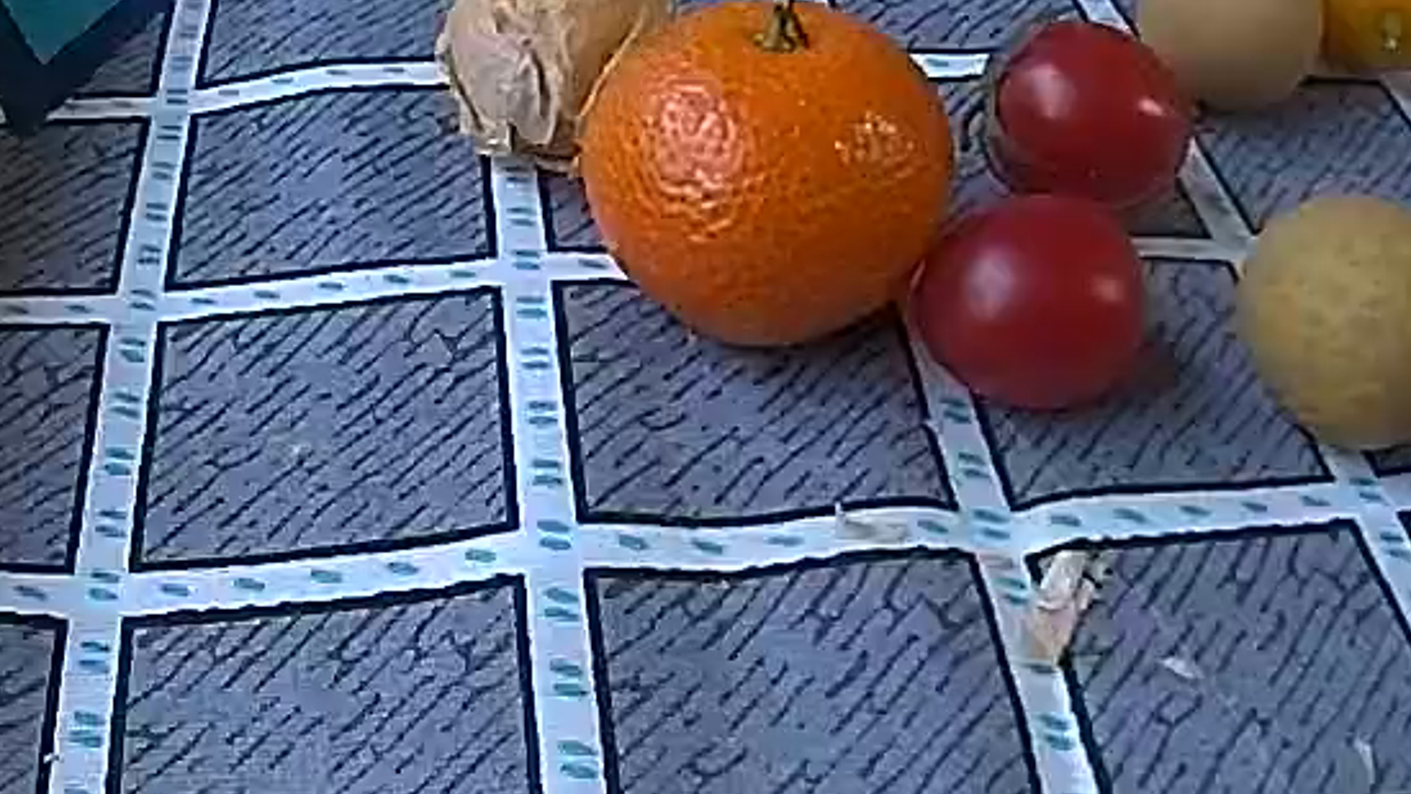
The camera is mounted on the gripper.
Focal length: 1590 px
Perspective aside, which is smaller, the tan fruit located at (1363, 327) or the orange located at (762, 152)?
The tan fruit.
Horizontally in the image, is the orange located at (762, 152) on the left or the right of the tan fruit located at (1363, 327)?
Left.
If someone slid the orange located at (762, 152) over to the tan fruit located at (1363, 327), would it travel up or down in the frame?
Down.
